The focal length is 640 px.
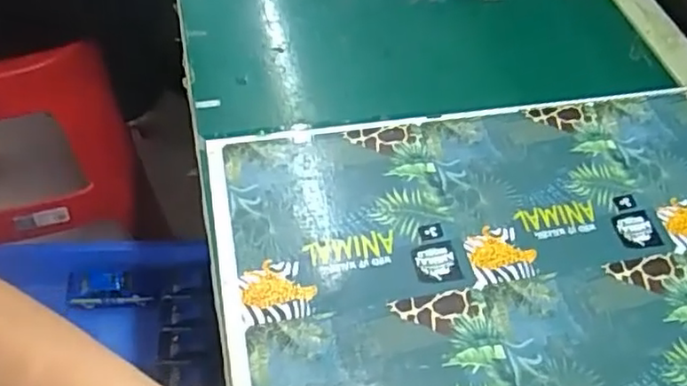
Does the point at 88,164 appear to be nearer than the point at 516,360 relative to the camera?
No

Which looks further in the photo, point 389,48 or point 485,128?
point 389,48

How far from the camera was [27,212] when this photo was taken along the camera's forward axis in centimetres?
106.6

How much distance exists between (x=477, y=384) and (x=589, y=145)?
0.712 ft

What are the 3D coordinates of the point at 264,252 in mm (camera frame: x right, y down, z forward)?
(-50, 37, 411)

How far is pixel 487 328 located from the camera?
386mm

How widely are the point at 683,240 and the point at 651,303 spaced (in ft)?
0.202

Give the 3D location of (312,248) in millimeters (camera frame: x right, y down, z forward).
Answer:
(-19, 35, 413)

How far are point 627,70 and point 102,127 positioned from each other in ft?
2.515

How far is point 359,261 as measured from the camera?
411 millimetres

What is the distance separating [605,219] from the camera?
0.441 metres

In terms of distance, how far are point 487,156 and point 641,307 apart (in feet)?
0.480

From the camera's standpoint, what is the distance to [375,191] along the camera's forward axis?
0.445 meters

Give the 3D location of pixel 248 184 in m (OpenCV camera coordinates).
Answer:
(-0.064, -0.006, 0.442)

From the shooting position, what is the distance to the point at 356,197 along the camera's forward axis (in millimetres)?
440

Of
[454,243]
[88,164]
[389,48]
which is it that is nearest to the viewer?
[454,243]

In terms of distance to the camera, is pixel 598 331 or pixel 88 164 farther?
pixel 88 164

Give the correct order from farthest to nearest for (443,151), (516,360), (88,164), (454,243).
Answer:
(88,164), (443,151), (454,243), (516,360)

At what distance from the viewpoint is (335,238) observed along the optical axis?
0.420m

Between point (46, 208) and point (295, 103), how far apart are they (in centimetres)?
72.9

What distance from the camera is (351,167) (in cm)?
45.7

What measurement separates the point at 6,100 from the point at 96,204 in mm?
249

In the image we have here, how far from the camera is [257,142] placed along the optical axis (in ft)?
1.532
